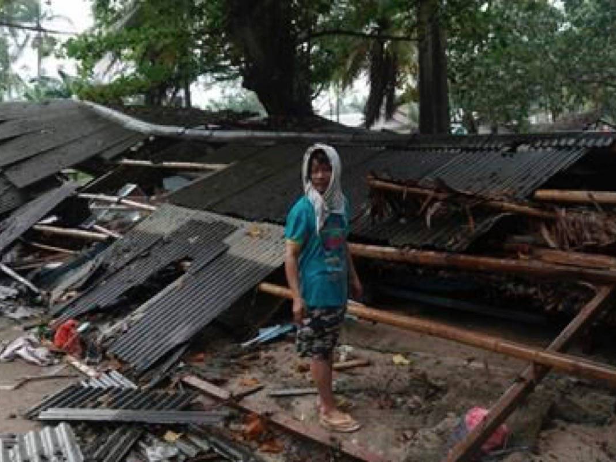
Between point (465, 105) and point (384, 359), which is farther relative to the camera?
point (465, 105)

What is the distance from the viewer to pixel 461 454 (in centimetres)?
309

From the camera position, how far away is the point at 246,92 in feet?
155

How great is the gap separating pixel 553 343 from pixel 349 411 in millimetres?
1281

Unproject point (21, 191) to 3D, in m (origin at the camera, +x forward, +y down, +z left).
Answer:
(9.84, -0.57, 4.14)

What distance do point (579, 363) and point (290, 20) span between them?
9221 mm

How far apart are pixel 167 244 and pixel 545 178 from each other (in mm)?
3610

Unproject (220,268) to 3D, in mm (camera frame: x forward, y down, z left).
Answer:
(5862, 327, 753)

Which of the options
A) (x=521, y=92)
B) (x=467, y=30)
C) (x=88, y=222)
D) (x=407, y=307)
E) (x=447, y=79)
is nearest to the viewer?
(x=407, y=307)

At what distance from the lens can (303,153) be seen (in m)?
7.95

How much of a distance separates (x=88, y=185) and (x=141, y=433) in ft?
20.6

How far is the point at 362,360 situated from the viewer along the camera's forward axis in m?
4.75

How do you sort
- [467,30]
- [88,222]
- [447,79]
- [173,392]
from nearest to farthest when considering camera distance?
[173,392] → [88,222] → [467,30] → [447,79]

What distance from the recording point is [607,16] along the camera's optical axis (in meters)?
14.3

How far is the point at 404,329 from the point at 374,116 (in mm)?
9495

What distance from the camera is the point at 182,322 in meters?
5.34

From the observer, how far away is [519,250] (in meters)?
4.57

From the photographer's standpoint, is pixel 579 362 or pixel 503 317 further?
pixel 503 317

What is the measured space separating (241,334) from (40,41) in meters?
34.4

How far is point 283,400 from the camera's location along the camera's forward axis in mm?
4302

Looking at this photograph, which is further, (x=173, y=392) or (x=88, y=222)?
(x=88, y=222)

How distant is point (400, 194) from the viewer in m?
5.28

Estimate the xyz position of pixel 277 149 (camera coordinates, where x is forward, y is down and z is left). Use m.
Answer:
(8.52, -1.02, 0.38)
